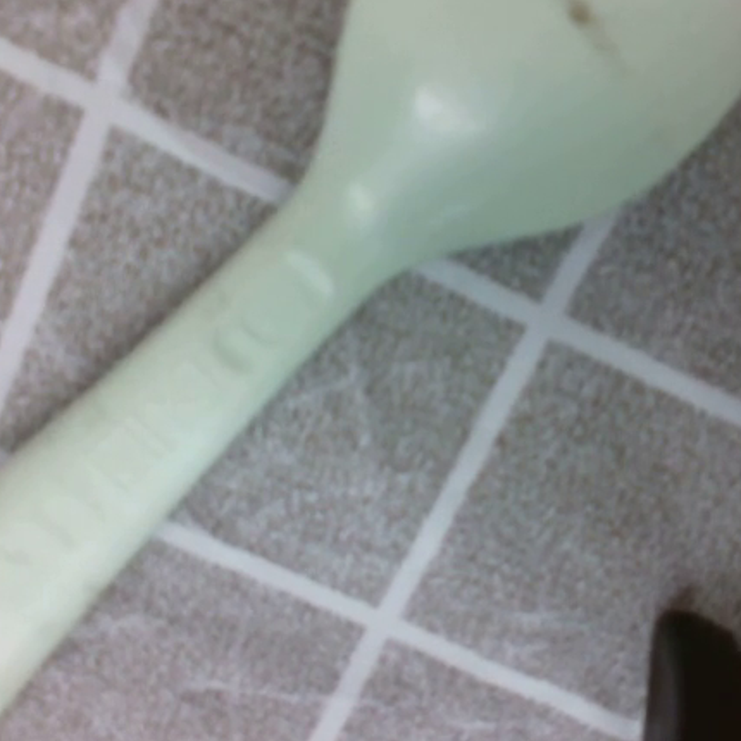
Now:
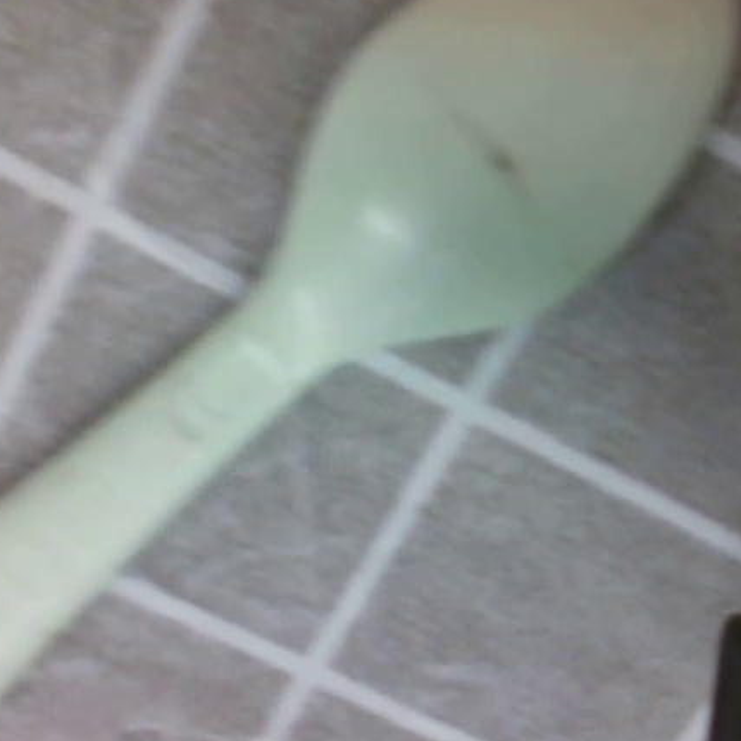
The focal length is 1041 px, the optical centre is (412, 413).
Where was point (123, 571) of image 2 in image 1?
[171, 517]
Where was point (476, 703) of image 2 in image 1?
[565, 653]
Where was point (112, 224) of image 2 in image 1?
[129, 121]
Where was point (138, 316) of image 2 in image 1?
[169, 230]
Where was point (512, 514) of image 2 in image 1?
[601, 441]
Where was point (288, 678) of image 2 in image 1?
[359, 630]
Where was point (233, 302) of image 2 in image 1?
[273, 208]
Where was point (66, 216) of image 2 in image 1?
[76, 113]
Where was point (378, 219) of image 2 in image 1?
[437, 98]
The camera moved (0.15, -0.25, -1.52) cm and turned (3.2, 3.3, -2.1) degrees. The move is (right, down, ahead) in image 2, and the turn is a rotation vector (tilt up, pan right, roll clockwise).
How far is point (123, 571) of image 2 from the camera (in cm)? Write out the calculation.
In image 1: (171, 517)
Lens distortion: small
Corrected for the turn = (171, 517) rotated by (-3.2, -3.3, 2.1) degrees = (100, 568)
Parallax in x = 100 − 123 = -23 px
Pixels from centre = 100 − 412 = -312 px
Depth = (focal length × move right − pixels from centre × move ahead) ÷ parallax = (1041 × 0.15 − (-312) × (-1.52)) ÷ (-23) = (156.15 − 474.24) ÷ (-23) = -318.09 ÷ (-23) = 13.8 cm
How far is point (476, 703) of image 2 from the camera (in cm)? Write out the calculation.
In image 1: (565, 653)
Lens distortion: small
Corrected for the turn = (565, 653) rotated by (-3.2, -3.3, 2.1) degrees = (496, 718)
Parallax in x = 496 − 476 = 20 px
Pixels from centre = 496 − 412 = 84 px
Depth = (focal length × move right − pixels from centre × move ahead) ÷ parallax = (1041 × 0.15 − 84 × (-1.52)) ÷ 20 = (156.15 − (-127.68)) ÷ 20 = 283.83 ÷ 20 = 14.2 cm
